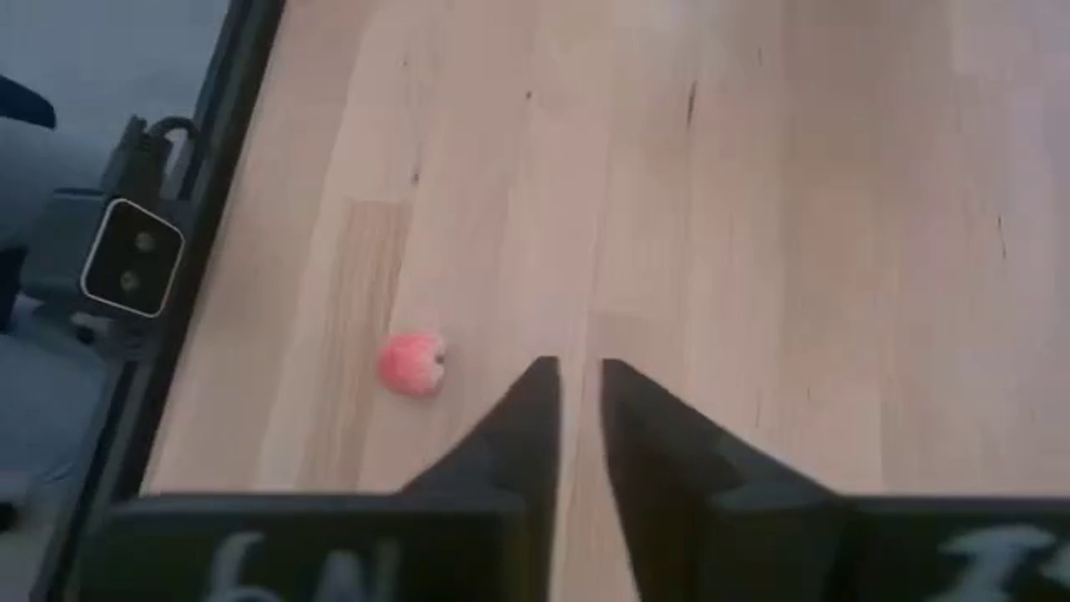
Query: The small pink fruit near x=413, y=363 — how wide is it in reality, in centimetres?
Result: 2.8
